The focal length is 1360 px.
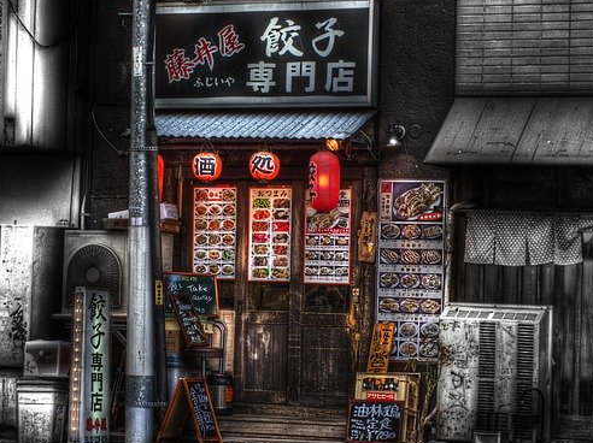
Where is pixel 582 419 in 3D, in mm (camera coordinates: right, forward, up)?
(3732, 17777, -2586)

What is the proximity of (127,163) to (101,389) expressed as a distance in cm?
435

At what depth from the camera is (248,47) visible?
19.6m

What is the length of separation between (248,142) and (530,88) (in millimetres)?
3983

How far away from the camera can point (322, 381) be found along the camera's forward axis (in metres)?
19.2

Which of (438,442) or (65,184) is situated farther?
(65,184)

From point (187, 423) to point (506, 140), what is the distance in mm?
5478

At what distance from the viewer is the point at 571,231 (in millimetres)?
17598

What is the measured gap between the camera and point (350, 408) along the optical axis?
672 inches

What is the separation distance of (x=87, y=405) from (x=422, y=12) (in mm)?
7074

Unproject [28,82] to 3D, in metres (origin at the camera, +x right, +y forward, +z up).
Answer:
(-3.78, 19.10, 1.96)

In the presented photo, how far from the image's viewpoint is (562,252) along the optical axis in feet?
57.8

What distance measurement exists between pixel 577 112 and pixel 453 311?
10.3ft

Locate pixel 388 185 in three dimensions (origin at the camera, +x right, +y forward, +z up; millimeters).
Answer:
(1278, 18895, 493)

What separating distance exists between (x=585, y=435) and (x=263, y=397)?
4.56 meters

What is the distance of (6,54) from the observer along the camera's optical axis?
1884 cm

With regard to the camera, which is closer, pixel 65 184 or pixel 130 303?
pixel 130 303

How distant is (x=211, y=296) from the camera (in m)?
19.1

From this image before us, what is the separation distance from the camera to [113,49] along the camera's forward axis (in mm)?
20377

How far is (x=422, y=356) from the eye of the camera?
1864cm
